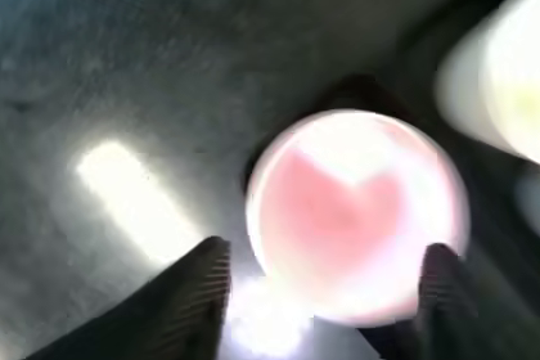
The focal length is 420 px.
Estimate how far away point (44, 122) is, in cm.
22.7
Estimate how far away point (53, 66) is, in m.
0.228
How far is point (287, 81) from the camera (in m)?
0.238
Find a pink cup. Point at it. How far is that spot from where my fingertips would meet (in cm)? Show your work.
Where the fingertips would meet: pixel (305, 292), depth ≈ 9.6 cm
Pink cup: pixel (355, 202), depth ≈ 17.0 cm
Ahead = object depth - fingertip depth = 17.0 - 9.6 = 7.4 cm
Right of the fingertips ≈ 2.1 cm
Down from the fingertips ≈ -1.0 cm
Total distance = sqrt(ahead^2 + right^2 + down^2) = sqrt(7.4^2 + 2.1^2 + (-1.0)^2) = 7.8 cm
